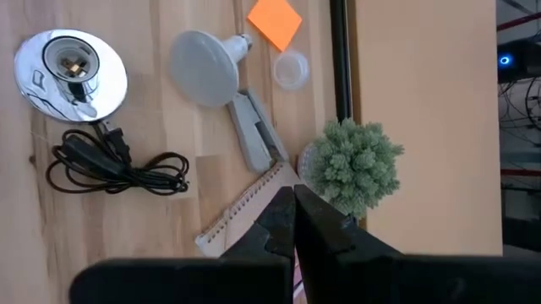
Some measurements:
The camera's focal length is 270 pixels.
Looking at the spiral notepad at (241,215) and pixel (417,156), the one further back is pixel (417,156).
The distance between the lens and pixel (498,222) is 940 millimeters.
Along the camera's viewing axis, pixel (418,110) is 670 millimeters out.
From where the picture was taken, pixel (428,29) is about 694 millimeters away.
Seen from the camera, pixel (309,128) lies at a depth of 477 millimeters.
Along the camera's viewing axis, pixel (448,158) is 751 millimeters out.
